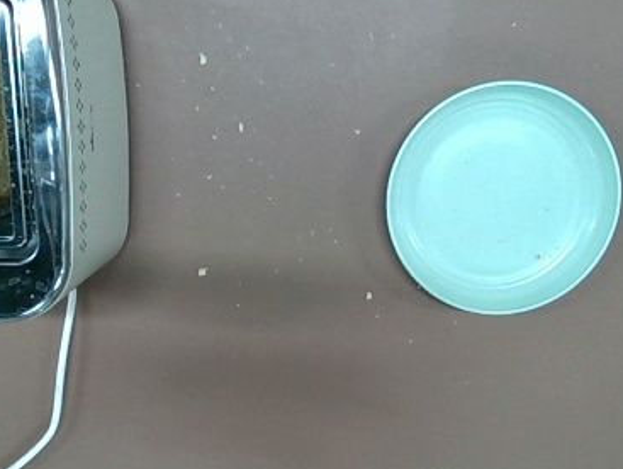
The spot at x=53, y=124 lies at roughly 38 cm from the camera.
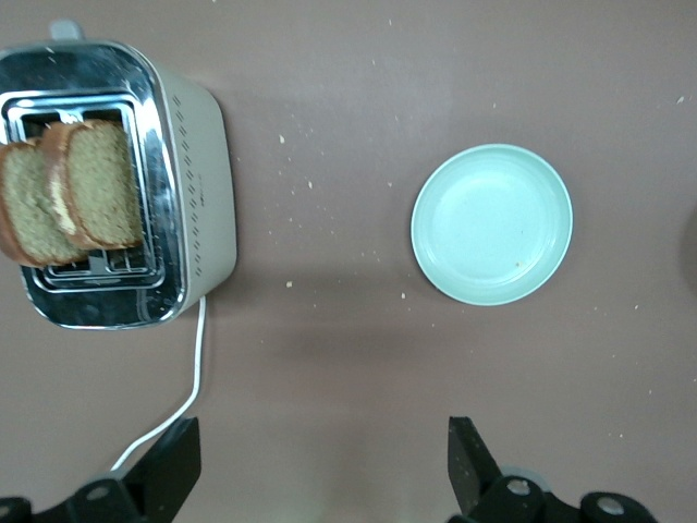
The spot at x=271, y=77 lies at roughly 51 cm from the camera.
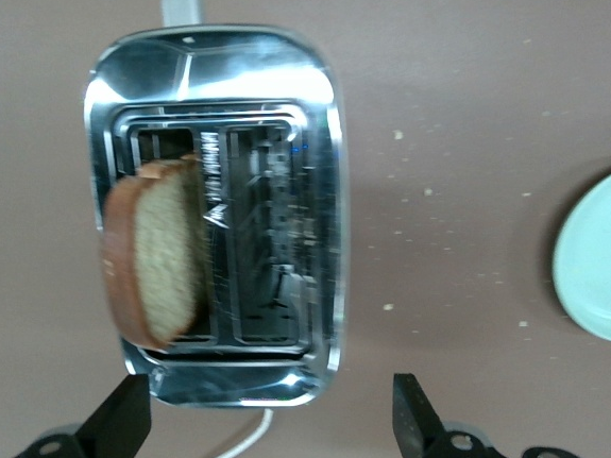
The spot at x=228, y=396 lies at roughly 28 cm from the camera.
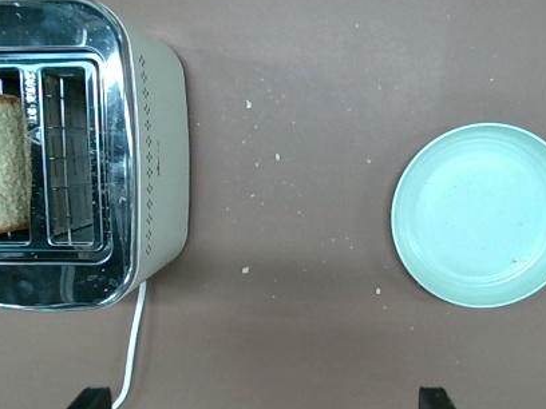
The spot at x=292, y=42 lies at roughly 56 cm from the camera.
